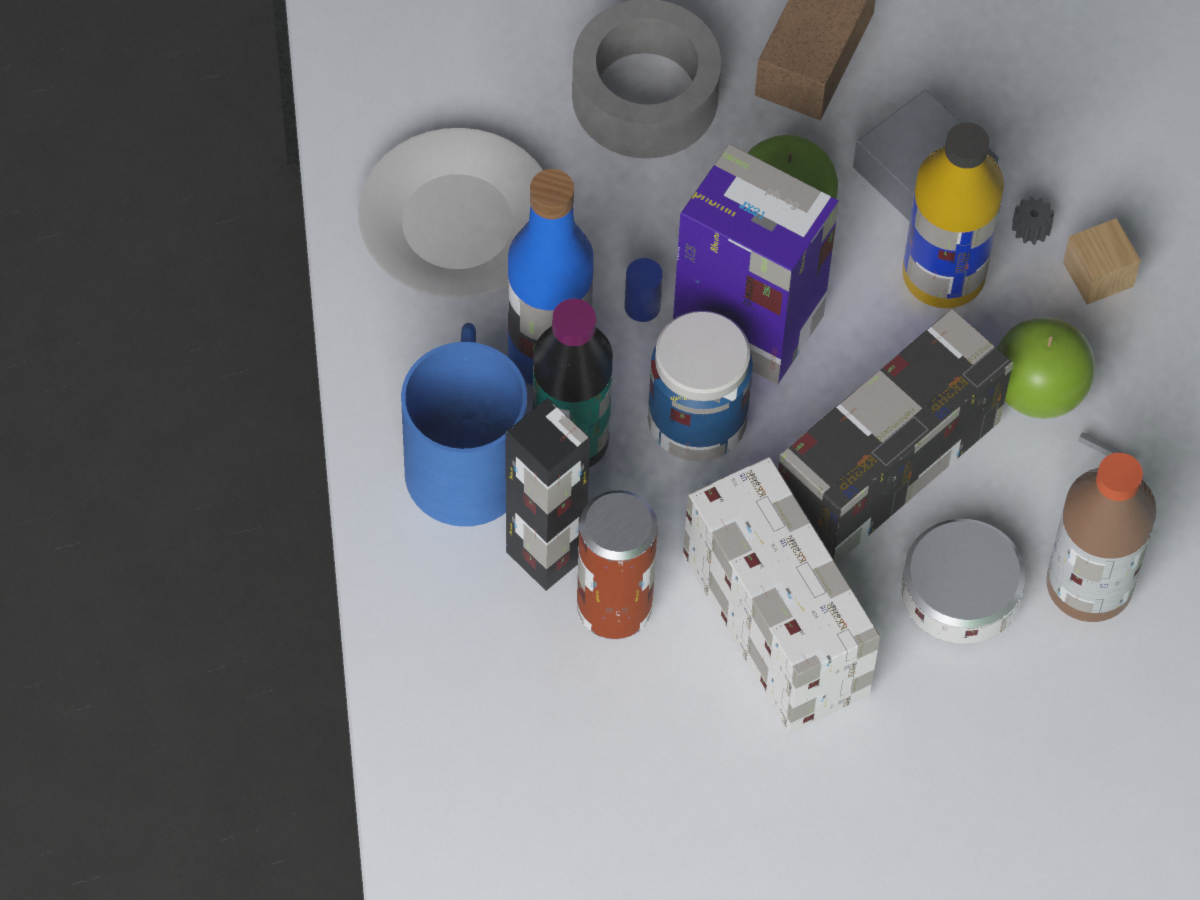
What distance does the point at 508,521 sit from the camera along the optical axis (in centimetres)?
298.1

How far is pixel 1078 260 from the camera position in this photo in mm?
3114

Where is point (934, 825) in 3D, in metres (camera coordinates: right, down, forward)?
(0.230, 0.258, 2.938)

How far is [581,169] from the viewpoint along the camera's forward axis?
125.12 inches

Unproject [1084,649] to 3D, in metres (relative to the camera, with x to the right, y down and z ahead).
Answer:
(0.340, 0.140, 3.002)

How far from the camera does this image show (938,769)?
9.703 feet

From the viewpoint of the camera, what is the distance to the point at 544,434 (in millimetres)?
2866

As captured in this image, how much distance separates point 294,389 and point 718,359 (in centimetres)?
106.9

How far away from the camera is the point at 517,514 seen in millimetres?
2957

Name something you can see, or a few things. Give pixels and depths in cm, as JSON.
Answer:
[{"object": "plate", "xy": [447, 210], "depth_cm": 315.5}]

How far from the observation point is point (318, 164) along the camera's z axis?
10.419 feet

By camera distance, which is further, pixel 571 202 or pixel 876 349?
pixel 876 349

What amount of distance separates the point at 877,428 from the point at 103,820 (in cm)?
107.9

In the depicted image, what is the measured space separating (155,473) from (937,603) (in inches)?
45.89

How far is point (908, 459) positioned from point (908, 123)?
303 mm

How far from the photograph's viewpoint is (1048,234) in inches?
124.31

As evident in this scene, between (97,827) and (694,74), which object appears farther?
(97,827)

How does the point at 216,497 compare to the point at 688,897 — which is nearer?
the point at 688,897
